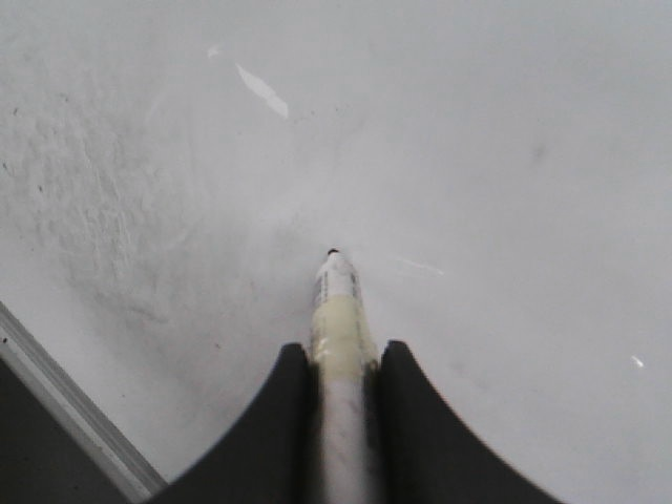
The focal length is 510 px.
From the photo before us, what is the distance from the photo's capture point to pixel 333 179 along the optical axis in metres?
0.195

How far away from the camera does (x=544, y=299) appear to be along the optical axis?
172 mm

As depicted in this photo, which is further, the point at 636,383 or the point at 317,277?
the point at 317,277

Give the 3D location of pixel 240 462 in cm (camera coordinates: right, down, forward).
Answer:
(-1.3, 3.0, 7.0)

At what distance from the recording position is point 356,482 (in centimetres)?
7.4

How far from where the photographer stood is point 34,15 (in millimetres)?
242

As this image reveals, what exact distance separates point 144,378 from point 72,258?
0.066 m

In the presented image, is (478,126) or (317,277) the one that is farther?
(317,277)

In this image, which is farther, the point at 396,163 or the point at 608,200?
the point at 396,163

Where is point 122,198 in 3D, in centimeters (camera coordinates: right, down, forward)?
(-9.7, -1.9, 23.1)

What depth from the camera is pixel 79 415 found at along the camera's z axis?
0.243 meters

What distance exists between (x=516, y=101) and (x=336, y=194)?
0.070m

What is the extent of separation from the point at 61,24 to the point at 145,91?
5.7 centimetres

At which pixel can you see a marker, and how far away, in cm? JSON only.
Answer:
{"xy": [341, 348], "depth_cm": 10.7}

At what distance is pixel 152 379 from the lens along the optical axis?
0.230 metres

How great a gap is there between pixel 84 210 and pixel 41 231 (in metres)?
0.029

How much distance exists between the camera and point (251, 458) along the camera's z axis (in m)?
0.071

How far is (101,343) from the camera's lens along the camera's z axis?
24.0 cm
